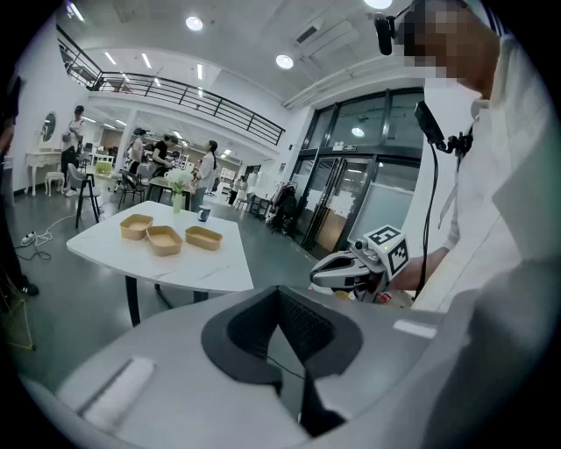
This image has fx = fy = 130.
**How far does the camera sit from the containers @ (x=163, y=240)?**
roughly 45.2cm

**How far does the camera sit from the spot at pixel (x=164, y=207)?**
roughly 74.4cm

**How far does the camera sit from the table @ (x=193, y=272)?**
roughly 38.4cm

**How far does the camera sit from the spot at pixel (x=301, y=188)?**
roughly 374.8cm

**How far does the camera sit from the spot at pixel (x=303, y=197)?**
roughly 363.4cm

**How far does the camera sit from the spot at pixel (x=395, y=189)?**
roughly 186.3cm

